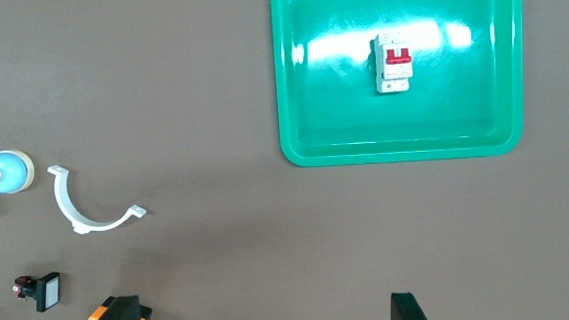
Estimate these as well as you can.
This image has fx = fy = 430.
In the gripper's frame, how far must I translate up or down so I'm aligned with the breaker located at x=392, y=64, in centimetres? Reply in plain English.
It's 12.0 cm up.
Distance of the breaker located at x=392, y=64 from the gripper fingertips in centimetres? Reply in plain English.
43.2 cm in a straight line.
